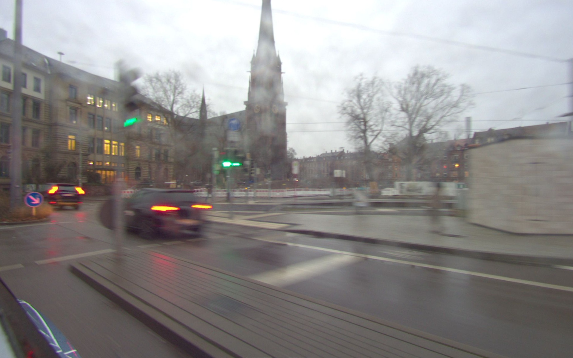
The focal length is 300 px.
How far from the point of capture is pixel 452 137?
166 feet

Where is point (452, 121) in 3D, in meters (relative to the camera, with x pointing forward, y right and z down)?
(47.47, 27.17, -8.81)

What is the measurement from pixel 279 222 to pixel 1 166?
194 feet

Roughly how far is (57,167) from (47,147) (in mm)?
3129

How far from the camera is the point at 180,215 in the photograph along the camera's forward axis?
7.45 metres

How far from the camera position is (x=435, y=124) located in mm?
48292

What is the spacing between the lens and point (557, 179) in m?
8.61

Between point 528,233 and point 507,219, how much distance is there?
0.64 meters

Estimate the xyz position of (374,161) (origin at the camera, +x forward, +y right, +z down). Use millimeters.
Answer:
(53333, 16503, -2823)

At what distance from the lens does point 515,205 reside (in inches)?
349

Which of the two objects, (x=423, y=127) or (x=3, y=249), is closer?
(x=3, y=249)

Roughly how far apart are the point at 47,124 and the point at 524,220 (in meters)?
62.0

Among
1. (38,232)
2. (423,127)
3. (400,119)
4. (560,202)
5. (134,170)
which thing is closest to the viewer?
(560,202)

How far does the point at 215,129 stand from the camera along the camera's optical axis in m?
52.1

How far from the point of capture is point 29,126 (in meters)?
46.4

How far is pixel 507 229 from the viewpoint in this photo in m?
9.12

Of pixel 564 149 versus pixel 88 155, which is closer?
pixel 564 149

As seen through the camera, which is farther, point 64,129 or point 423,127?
point 64,129

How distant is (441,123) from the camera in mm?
44423

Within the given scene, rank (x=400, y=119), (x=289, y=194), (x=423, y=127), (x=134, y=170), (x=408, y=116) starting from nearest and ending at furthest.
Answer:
(x=289, y=194)
(x=423, y=127)
(x=408, y=116)
(x=400, y=119)
(x=134, y=170)

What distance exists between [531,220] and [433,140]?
4428 centimetres

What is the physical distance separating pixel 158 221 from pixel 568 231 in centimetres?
1148

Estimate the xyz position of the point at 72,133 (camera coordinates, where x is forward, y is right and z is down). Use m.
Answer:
(51.68, -36.27, -7.51)
